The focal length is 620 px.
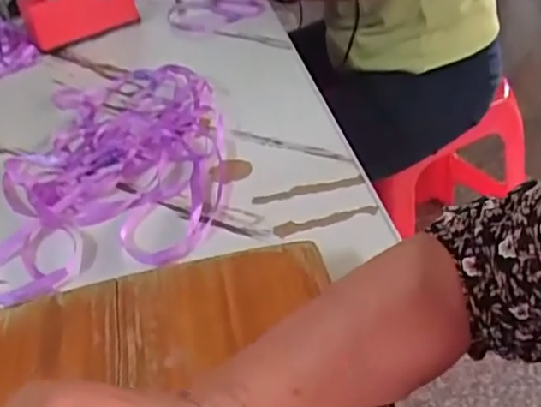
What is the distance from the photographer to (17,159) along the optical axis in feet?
2.142

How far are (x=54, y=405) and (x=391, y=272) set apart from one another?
0.210 m

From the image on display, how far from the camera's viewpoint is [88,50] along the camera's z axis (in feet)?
3.095

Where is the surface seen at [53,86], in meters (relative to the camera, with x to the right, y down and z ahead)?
(-0.283, -0.151, 0.830)

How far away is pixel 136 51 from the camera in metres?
0.963

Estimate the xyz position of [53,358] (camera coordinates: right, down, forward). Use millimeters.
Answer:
(-134, 96, 386)

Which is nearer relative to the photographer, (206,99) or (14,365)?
(14,365)

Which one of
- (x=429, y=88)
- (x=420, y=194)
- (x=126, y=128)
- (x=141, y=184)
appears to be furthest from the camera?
(x=420, y=194)

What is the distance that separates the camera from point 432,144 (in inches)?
44.87

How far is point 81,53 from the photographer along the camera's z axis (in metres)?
0.943

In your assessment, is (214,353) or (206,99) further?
(206,99)

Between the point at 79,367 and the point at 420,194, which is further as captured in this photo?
the point at 420,194

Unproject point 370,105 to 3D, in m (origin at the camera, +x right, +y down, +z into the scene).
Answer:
(0.179, -0.174, 1.118)

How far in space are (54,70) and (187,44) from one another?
0.655 feet

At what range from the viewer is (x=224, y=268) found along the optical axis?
0.429m

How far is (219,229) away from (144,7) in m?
0.572

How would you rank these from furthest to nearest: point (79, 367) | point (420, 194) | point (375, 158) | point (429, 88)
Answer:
point (420, 194)
point (375, 158)
point (429, 88)
point (79, 367)

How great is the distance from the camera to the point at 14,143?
0.695 m

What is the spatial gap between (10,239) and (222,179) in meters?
0.196

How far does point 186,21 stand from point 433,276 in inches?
29.32

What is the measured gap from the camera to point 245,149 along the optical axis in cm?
65.3

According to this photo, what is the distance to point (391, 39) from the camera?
1.033 m

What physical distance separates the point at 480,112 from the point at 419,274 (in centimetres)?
80.8
